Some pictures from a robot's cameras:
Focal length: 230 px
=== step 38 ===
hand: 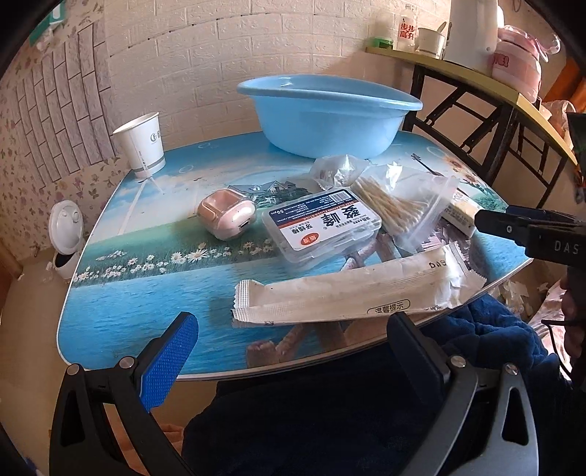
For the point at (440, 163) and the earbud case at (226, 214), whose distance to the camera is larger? the point at (440, 163)
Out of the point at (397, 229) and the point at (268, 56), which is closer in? the point at (397, 229)
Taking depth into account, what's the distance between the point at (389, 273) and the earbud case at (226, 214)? about 0.121 m
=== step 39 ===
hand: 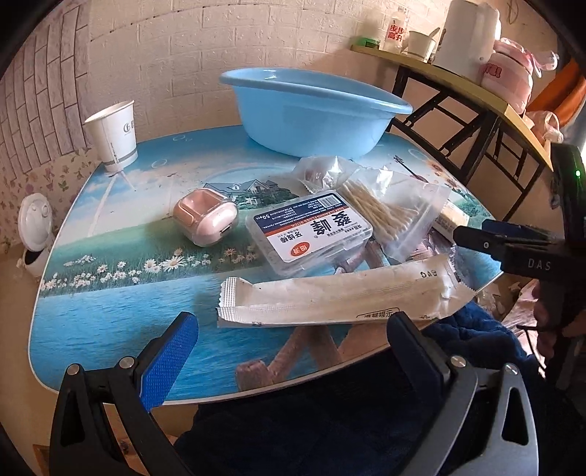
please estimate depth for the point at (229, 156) about 0.248 m
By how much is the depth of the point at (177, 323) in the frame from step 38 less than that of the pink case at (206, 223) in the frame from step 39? 0.048 m
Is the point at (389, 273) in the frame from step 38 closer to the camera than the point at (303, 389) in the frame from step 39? no
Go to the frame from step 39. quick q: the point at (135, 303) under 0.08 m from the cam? no
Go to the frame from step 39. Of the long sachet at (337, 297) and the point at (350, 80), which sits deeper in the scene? the point at (350, 80)
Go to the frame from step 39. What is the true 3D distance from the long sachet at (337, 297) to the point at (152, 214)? about 0.171 m
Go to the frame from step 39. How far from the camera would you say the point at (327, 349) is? about 0.119 m
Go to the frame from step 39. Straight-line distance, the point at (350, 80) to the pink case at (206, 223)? about 0.365 m
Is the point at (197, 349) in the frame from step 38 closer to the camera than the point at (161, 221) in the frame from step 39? yes
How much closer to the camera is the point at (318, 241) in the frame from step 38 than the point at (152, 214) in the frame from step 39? 0.032 m
